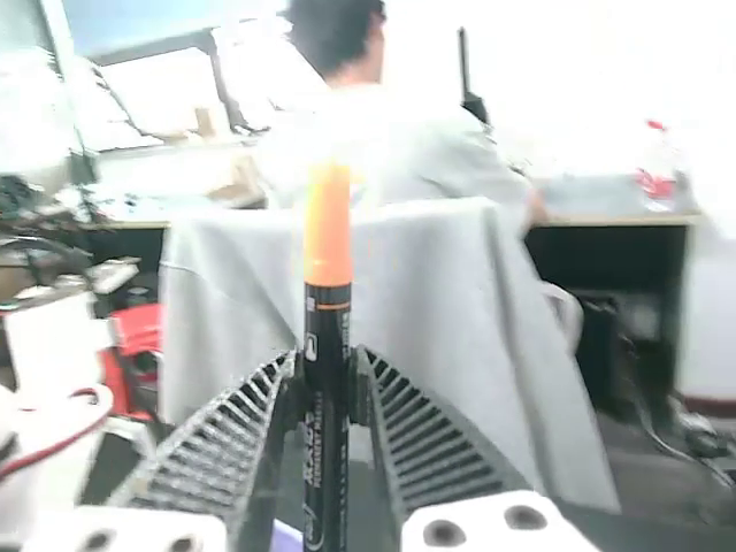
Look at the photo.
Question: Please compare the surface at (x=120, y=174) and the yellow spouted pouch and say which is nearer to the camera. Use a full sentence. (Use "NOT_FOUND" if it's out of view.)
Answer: NOT_FOUND

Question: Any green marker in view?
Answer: No.

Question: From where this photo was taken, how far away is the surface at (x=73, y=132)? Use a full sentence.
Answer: The range from the camera to the surface at (x=73, y=132) is 8.5 feet.

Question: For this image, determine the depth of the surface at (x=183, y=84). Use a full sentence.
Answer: The range from the camera to the surface at (x=183, y=84) is 7.3 feet.

